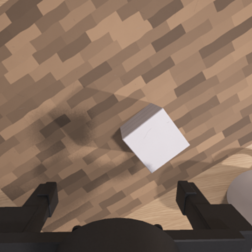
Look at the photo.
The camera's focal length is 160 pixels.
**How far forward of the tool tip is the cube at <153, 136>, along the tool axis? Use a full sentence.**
Counting only the direction the gripper points, the cube at <153, 136> is ahead of the jaw tips by 7 centimeters.

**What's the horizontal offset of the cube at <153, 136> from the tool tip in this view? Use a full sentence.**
Centering the tool tip on the cube at <153, 136> calls for a sideways translation of 4 centimeters right.

